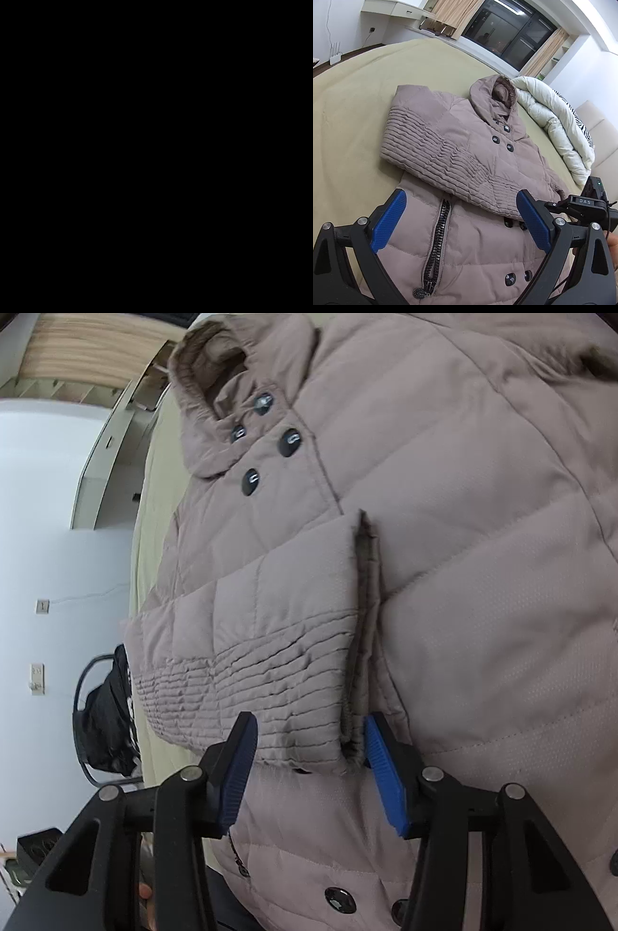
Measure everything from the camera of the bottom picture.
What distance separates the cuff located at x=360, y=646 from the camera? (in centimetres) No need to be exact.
13 centimetres
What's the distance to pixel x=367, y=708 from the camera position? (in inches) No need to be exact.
5 inches
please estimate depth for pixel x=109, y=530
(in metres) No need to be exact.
1.58 metres
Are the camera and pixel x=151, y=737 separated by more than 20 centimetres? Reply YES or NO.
YES
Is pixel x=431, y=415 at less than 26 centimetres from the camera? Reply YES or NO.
YES
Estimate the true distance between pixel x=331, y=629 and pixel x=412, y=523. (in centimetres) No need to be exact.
6 centimetres
